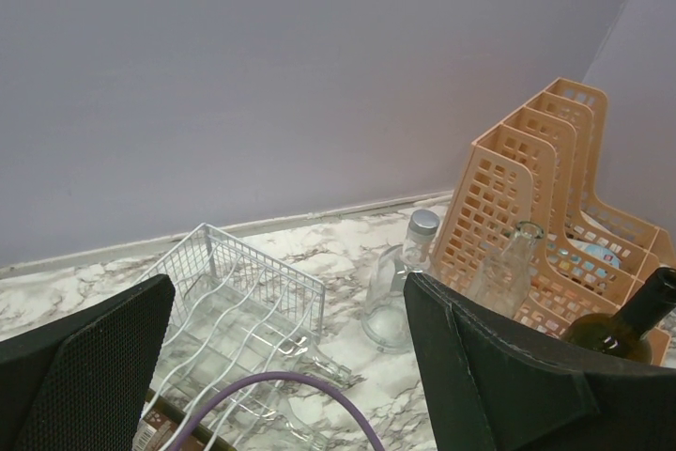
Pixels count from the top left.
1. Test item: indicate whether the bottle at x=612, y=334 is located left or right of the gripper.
Easy: right.
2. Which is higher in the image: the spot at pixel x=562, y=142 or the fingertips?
The spot at pixel x=562, y=142 is higher in the image.
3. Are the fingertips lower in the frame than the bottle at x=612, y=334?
No.
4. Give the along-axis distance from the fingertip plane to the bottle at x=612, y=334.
0.090 metres from the fingertips.
